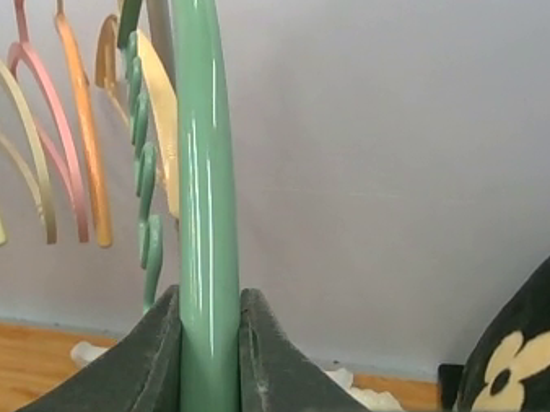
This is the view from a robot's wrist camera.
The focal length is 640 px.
distance from camera to point (381, 390)?
(A) 0.122m
(B) 0.426m
(C) 0.795m
(D) 0.228m
C

What is the distance between the camera and point (222, 241)?
(A) 0.068m
(B) 0.123m
B

Can you estimate how far point (381, 390) is from point (251, 321)?
(A) 0.722m
(B) 0.437m
A

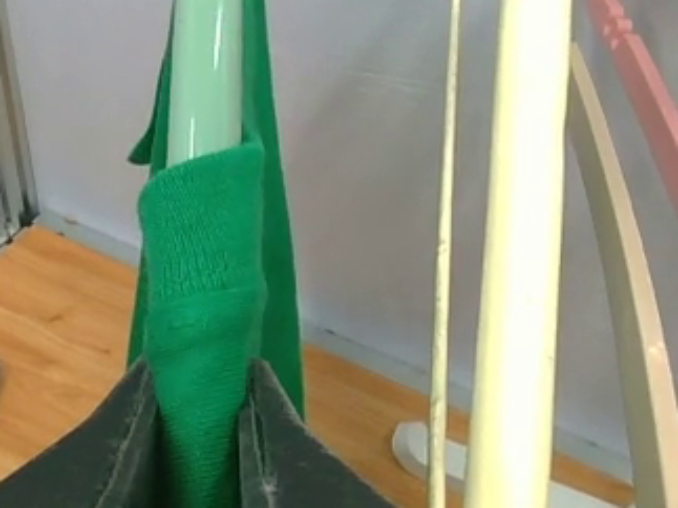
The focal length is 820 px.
distance from camera to point (236, 450)?
(A) 0.248m
(B) 0.368m
(C) 0.167m
(D) 0.113m
D

What is the distance between the camera and point (252, 500)?
(A) 0.118m
(B) 0.084m
B

Can you estimate how far point (334, 80) is from point (448, 7)?
(A) 0.050m
(B) 0.097m
B

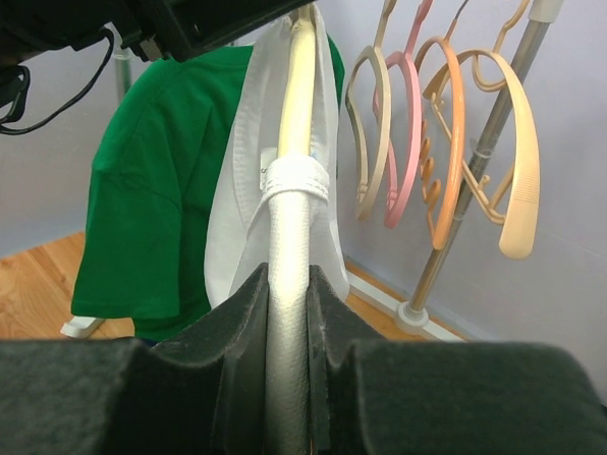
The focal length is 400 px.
distance from camera to point (298, 387)?
(A) 0.104m
(B) 0.183m
A

What is the distance between the camera and point (133, 253)?
(A) 0.209m
(B) 0.413m
B

Can you estimate how far point (577, 37) is from point (133, 253)?
(A) 0.608m
(B) 0.215m
(C) 0.362m
(D) 1.020m
A

